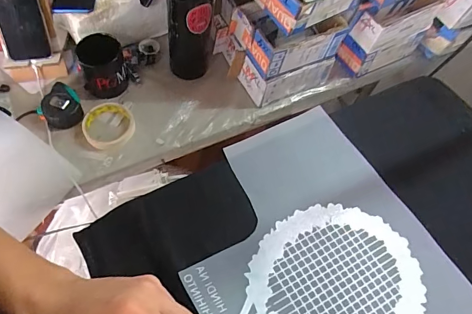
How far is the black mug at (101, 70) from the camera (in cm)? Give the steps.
Opposite edges: (94, 33), (111, 98)
Actual size ≈ 12.6 cm
Size in the image = √((111 - 94)² + (98 - 33)²) = 67 px
Focal length ≈ 380 px
Distance from the camera = focal length · actual size / size in the image = 380 · 12.6 / 67 = 71.5 cm
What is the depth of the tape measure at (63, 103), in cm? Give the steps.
Opposite edges: (52, 86), (78, 124)
Actual size ≈ 8.5 cm
Size in the image = √((78 - 52)² + (124 - 86)²) = 46 px
Distance from the camera = focal length · actual size / size in the image = 380 · 8.5 / 46 = 70.2 cm
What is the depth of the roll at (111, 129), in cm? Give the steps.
Opposite edges: (81, 126), (135, 126)
Actual size ≈ 10.1 cm
Size in the image = 135 - 81 = 54 px
Distance from the camera = focal length · actual size / size in the image = 380 · 10.1 / 54 = 71.1 cm
